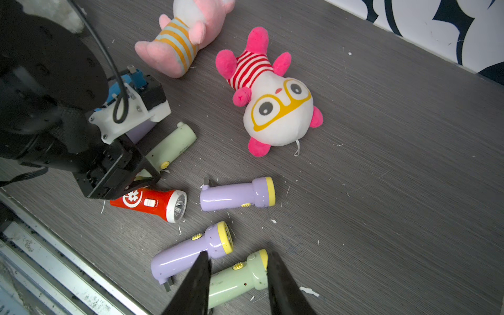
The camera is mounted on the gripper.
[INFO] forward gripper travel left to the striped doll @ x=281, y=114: 0.202 m.
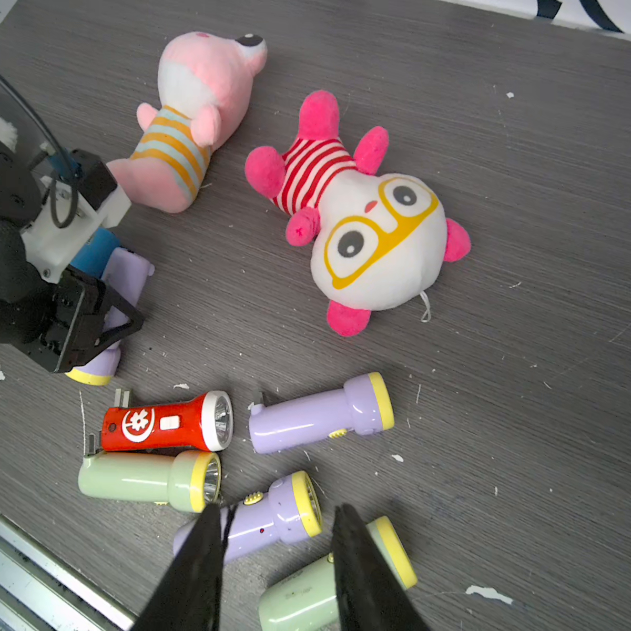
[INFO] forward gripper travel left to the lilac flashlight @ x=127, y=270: 0.260 m.
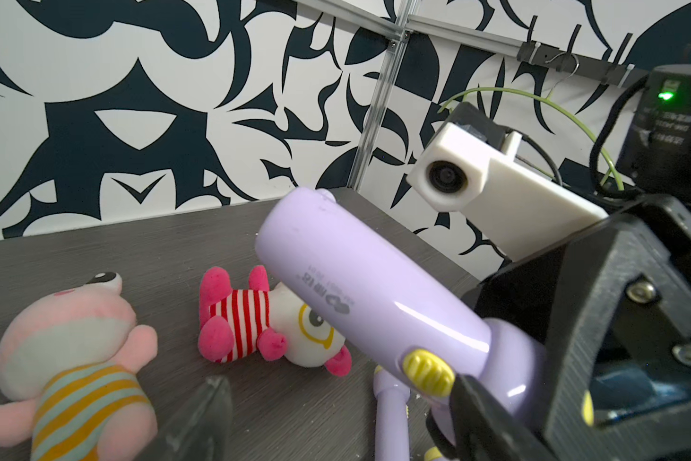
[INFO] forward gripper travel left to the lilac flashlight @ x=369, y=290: 0.021 m.
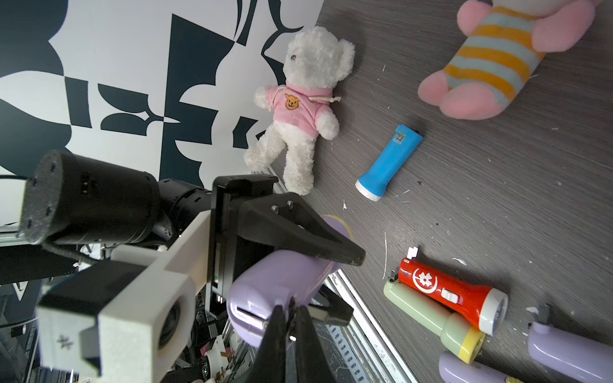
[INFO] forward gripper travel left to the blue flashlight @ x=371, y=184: 0.259 m.
